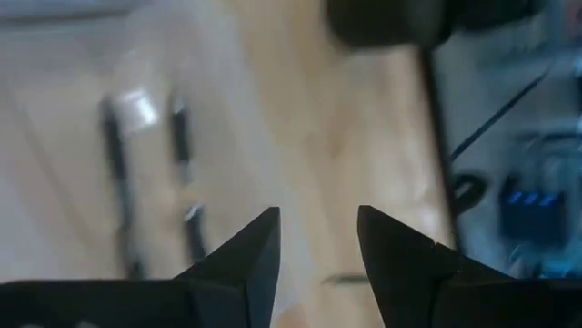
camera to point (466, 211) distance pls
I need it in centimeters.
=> 48.6 cm
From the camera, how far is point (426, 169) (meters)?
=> 0.454 m
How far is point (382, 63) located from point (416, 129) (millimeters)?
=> 115 mm
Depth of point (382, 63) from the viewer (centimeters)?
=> 38.2 cm
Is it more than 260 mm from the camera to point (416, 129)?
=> yes
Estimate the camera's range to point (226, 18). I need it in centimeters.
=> 25.0 cm
